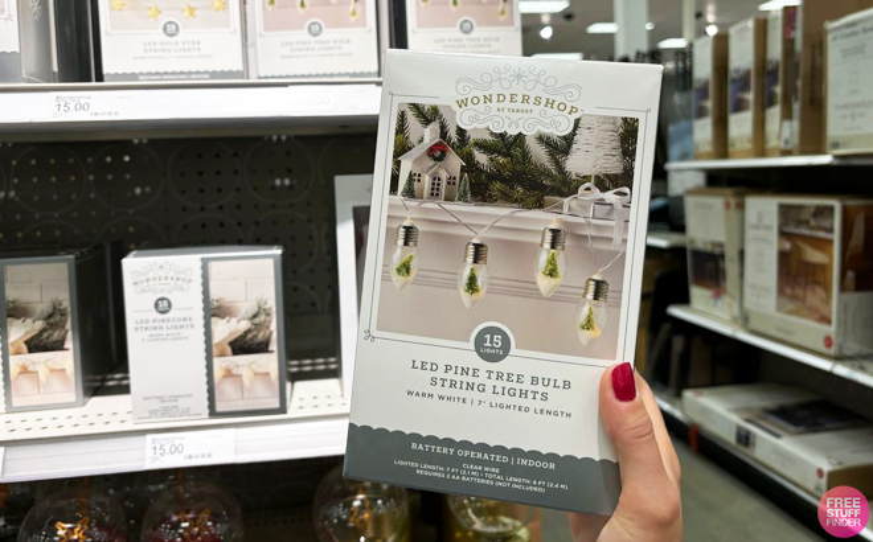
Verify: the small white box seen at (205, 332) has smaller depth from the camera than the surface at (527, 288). no
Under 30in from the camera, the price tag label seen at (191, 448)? no
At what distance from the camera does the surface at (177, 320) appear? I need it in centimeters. 112.5cm
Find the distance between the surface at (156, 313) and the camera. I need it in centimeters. 112.2cm
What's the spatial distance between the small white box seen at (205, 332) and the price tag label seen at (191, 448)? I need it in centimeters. 12.2cm
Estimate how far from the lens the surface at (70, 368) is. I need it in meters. 1.185m
